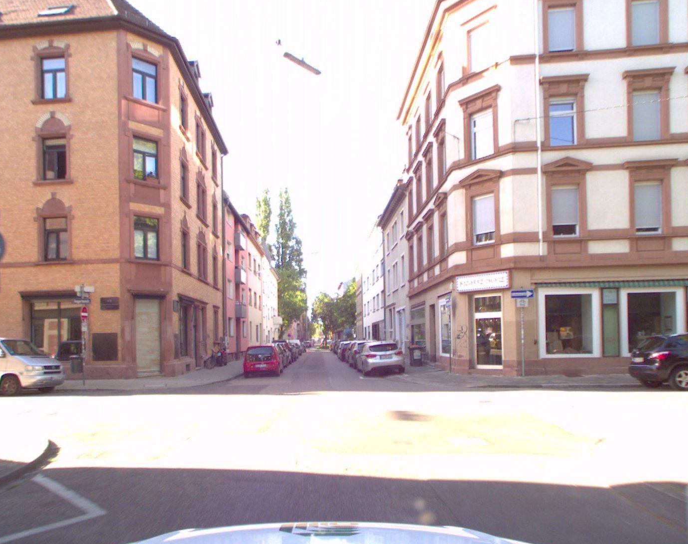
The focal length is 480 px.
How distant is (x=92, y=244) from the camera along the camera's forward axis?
1899 cm

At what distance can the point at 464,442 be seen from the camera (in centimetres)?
698

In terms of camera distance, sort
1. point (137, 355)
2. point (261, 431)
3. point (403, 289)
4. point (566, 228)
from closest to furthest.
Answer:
1. point (261, 431)
2. point (137, 355)
3. point (566, 228)
4. point (403, 289)

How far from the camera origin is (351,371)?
24671 mm

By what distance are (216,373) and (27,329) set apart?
8.29 m

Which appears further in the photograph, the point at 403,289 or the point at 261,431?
the point at 403,289

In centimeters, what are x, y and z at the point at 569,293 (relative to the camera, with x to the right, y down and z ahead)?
(814, 84, 1817)

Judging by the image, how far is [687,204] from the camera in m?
18.4

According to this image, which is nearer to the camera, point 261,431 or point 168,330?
point 261,431

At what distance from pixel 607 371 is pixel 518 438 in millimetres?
12551

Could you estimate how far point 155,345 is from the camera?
19711 millimetres

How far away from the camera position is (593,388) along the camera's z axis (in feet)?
47.8

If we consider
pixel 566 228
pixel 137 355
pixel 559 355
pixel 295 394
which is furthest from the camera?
pixel 566 228

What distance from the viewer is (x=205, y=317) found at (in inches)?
1054

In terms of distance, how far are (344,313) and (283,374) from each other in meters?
54.1

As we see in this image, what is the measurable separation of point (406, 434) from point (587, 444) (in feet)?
8.50

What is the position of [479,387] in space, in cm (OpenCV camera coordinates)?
(439, 373, 1570)

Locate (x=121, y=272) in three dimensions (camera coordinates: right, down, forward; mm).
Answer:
(-8949, 23, 19045)

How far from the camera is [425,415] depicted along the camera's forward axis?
9265 mm

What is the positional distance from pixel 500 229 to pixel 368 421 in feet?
40.6

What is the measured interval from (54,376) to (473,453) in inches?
563

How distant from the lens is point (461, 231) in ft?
65.9
